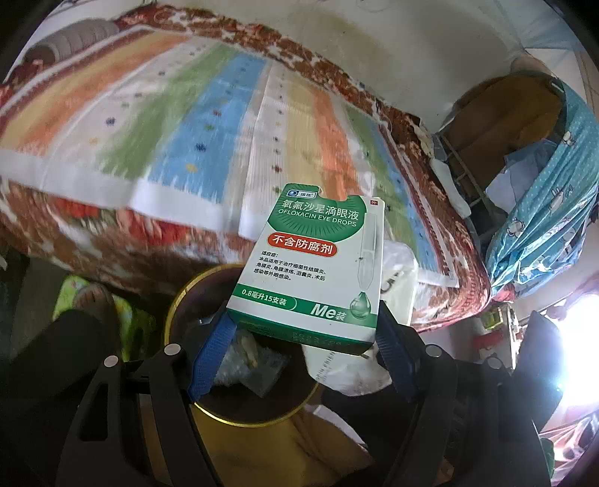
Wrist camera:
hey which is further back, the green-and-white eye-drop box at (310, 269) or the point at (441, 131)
Looks like the point at (441, 131).
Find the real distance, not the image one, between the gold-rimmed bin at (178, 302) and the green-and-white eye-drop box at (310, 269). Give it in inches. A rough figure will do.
~9 inches
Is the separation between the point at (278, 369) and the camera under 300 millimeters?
No
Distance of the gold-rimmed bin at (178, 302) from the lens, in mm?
About 268 millimeters from the camera.
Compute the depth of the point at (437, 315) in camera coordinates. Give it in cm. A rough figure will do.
Maybe 63 centimeters.
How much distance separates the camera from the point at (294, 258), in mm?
It's roughly 118 millimeters from the lens.
